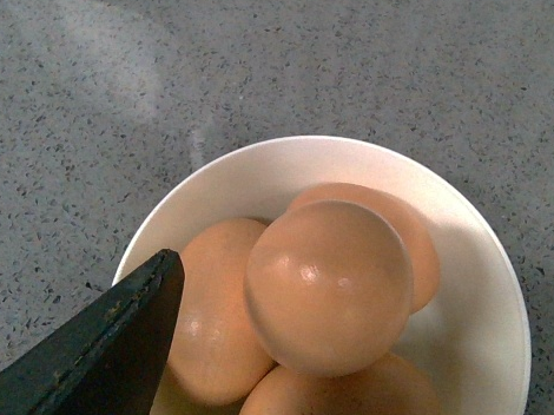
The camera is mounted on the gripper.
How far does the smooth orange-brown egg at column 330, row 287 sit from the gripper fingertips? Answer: About 0.3 inches
